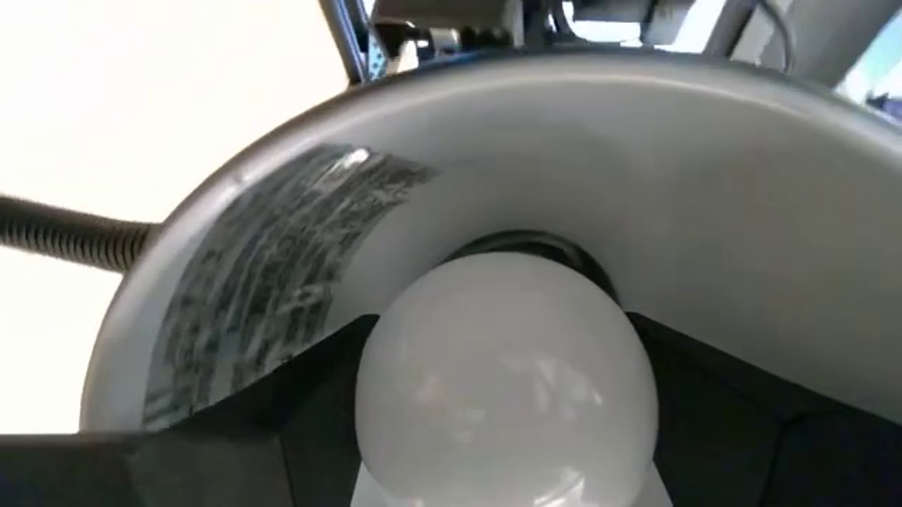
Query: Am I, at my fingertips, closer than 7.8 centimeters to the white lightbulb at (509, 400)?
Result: yes
